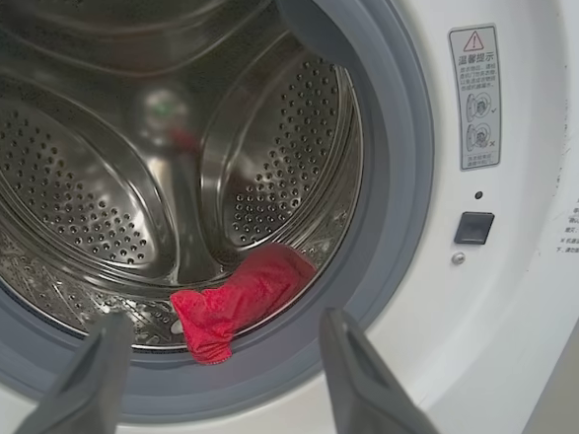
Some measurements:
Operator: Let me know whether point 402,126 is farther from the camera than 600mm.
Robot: no
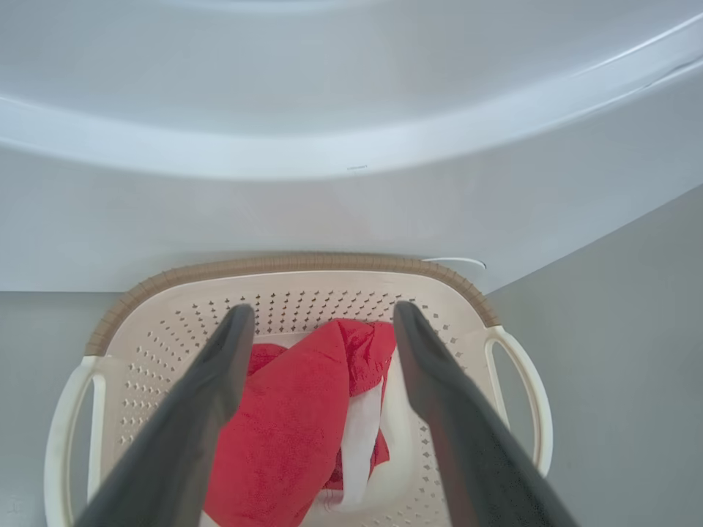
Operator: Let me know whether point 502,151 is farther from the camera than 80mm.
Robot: yes
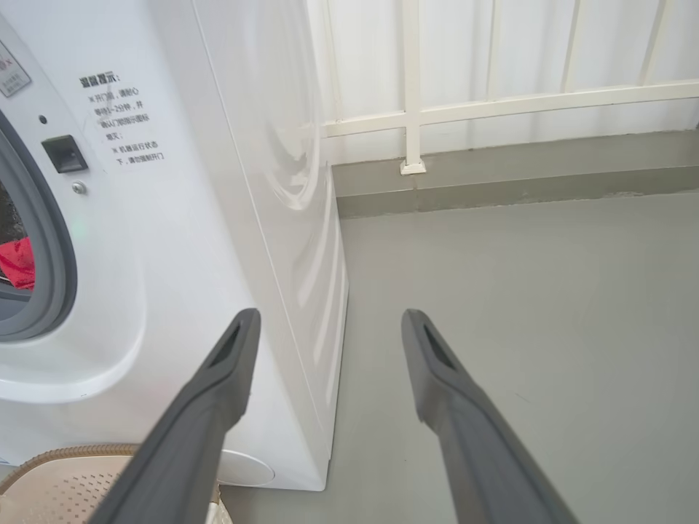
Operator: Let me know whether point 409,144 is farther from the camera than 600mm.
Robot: yes
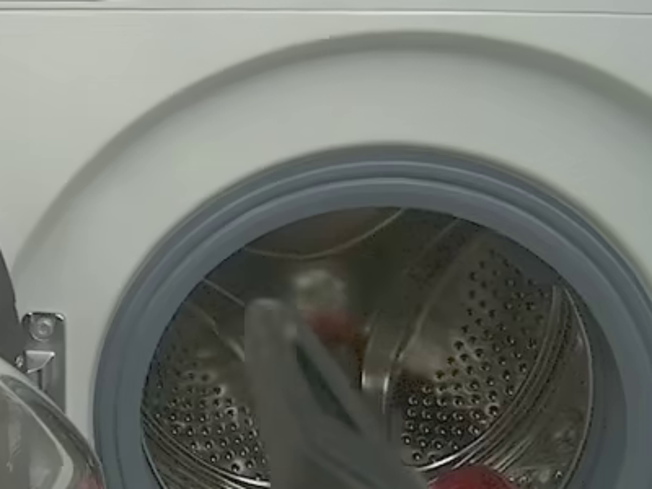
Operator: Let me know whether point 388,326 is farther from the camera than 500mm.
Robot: yes
